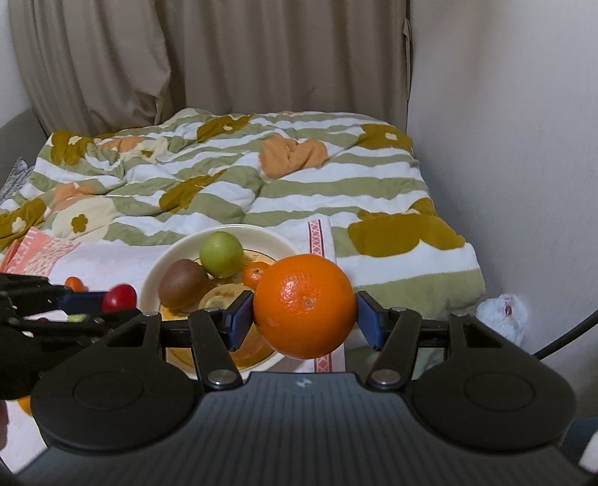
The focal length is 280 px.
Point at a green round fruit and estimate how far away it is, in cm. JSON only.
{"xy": [221, 250], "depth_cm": 29.7}
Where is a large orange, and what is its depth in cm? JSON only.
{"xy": [304, 299], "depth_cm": 11.8}
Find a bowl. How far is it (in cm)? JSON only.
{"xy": [254, 238], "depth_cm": 34.6}
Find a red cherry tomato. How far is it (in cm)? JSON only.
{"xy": [121, 297], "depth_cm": 17.8}
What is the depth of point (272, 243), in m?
0.336
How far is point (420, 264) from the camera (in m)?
0.445
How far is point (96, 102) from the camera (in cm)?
106.0
